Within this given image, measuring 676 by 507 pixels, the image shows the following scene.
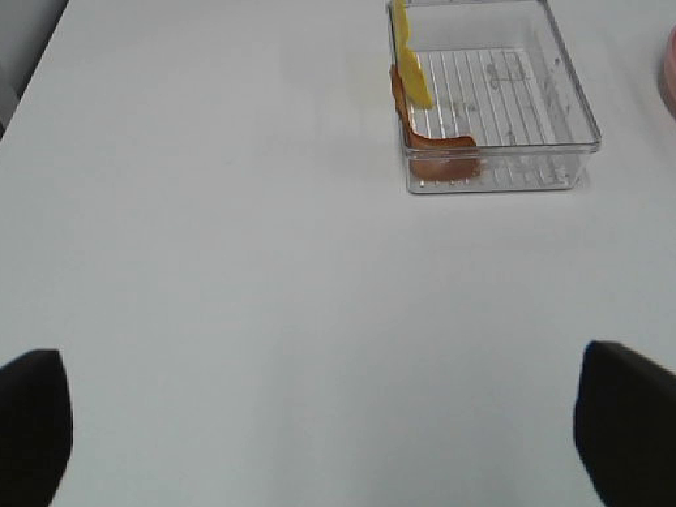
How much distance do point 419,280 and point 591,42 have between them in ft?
1.02

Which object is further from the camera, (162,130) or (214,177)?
(162,130)

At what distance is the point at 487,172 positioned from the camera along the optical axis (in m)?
0.46

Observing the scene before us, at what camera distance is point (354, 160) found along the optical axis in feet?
1.62

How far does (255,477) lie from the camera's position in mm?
349

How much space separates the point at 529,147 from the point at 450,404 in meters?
0.18

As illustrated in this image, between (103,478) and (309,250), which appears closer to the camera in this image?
(103,478)

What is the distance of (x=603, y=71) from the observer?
1.813ft

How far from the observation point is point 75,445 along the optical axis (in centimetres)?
36.1

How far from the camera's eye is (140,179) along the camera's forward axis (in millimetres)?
484

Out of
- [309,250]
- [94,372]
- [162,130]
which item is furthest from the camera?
[162,130]

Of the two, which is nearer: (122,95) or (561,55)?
(561,55)

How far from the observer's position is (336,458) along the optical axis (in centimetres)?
35.3

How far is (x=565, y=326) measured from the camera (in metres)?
0.40

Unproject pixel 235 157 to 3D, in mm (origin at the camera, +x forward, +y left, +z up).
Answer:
(497, 80, 75)

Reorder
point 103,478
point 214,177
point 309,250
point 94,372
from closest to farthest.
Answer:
1. point 103,478
2. point 94,372
3. point 309,250
4. point 214,177

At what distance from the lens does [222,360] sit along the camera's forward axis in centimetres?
39.0

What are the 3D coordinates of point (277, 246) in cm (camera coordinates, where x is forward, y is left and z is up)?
(44.2, 4.2, 0.5)

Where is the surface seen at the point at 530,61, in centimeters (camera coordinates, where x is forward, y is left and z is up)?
(55.8, -16.7, 16.7)

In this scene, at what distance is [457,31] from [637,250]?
0.25 meters

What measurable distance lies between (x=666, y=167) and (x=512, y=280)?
16.4 cm

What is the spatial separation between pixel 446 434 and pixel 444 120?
262 millimetres

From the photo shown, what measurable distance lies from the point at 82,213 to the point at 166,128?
0.332 feet
